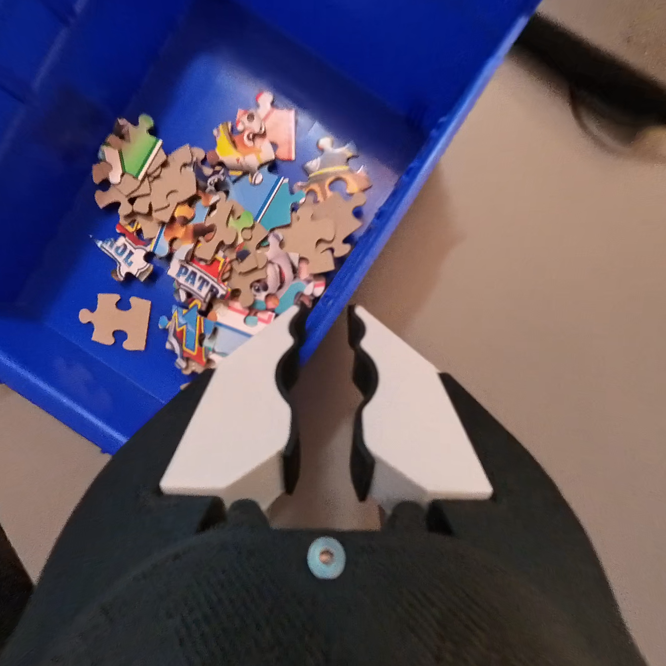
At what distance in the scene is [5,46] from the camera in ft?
0.488

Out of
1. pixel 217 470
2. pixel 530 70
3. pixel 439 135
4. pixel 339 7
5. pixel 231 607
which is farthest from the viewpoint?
pixel 530 70

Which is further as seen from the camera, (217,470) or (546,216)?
(546,216)

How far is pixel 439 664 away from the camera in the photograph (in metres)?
0.040

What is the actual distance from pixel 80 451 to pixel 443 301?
29.3 cm

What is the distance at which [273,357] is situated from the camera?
99 mm

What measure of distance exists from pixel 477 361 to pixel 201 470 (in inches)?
8.15

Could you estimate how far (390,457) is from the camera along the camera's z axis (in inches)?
2.72

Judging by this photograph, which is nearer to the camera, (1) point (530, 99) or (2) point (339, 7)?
(2) point (339, 7)

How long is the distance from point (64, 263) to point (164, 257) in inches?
2.76

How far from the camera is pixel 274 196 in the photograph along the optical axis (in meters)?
0.216

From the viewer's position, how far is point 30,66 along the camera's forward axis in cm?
16.0

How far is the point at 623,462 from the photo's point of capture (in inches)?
8.99

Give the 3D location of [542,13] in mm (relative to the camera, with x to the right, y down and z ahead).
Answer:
(121, -184, 191)

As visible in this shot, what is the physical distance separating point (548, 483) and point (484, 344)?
0.574 ft

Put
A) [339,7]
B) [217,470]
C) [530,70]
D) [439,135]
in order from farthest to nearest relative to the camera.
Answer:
[530,70]
[339,7]
[439,135]
[217,470]

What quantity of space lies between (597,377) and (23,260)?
39.6 centimetres

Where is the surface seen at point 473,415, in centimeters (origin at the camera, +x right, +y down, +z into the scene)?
(3.5, 2.1, 8.0)

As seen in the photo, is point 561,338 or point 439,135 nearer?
point 439,135

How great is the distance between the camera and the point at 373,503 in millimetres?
238

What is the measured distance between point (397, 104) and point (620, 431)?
267 mm

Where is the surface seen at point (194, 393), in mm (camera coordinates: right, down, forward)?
(-37, 16, 85)

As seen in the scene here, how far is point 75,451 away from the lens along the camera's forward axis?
0.242m
